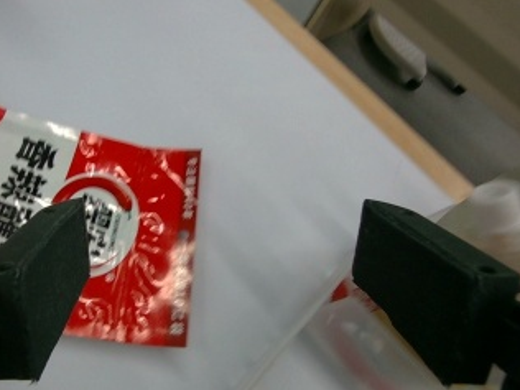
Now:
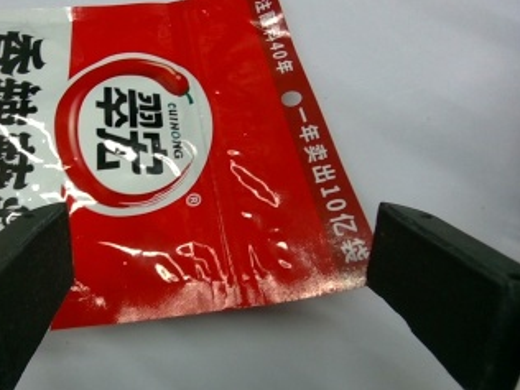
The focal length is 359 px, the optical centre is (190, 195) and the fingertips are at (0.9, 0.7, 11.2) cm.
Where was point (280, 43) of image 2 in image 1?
[190, 199]
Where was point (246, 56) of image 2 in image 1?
[169, 200]
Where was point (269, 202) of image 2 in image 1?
[147, 289]
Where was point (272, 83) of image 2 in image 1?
[176, 222]
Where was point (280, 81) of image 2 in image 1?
[181, 222]
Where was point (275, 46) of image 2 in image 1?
[187, 200]
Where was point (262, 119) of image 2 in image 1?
[163, 241]
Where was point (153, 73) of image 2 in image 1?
[114, 192]
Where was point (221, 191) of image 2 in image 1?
[125, 276]
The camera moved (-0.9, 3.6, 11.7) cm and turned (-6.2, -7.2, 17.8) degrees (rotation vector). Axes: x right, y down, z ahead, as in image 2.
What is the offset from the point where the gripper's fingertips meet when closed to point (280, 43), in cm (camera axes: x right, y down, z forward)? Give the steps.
Same point in image 1: (190, 199)
Lens distortion: small
Corrected for the turn = (190, 199) rotated by (6.2, 7.2, -17.8) degrees = (230, 153)
Disparity in y = 153 − 43 = 110 px
Pixels from centre = 153 − 195 = -42 px
Depth = (focal length × move down − pixels from centre × move ahead) ÷ disparity = (359 × 3.6 − (-42) × 11.7) ÷ 110 = (1292.4 − (-491.4)) ÷ 110 = 1783.8 ÷ 110 = 16.2 cm
Right of the camera = (x − centre x) × depth ÷ focal length = (280 − 190) × 16.2 ÷ 359 = 4.1 cm
Down from the camera = (y − centre y) × depth ÷ focal length = (43 − 195) × 16.2 ÷ 359 = -6.9 cm
Offset = (right, down, depth) − fingertips = (4.1, -6.9, 16.2) − (0.9, 0.7, 11.2) = (3.2, -7.6, 5.0) cm
Between the fingers? no
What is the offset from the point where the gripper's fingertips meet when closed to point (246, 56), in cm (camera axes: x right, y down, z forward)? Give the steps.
Same point in image 1: (169, 200)
Lens distortion: small
Corrected for the turn = (169, 200) rotated by (6.2, 7.2, -17.8) degrees = (210, 161)
Disparity in y = 161 − 56 = 105 px
Pixels from centre = 161 − 195 = -34 px
Depth = (focal length × move down − pixels from centre × move ahead) ÷ disparity = (359 × 3.6 − (-34) × 11.7) ÷ 105 = (1292.4 − (-397.8)) ÷ 105 = 1690.2 ÷ 105 = 16.1 cm
Right of the camera = (x − centre x) × depth ÷ focal length = (246 − 190) × 16.1 ÷ 359 = 2.5 cm
Down from the camera = (y − centre y) × depth ÷ focal length = (56 − 195) × 16.1 ÷ 359 = -6.2 cm
Offset = (right, down, depth) − fingertips = (2.5, -6.2, 16.1) − (0.9, 0.7, 11.2) = (1.6, -6.9, 4.9) cm
Between the fingers? no
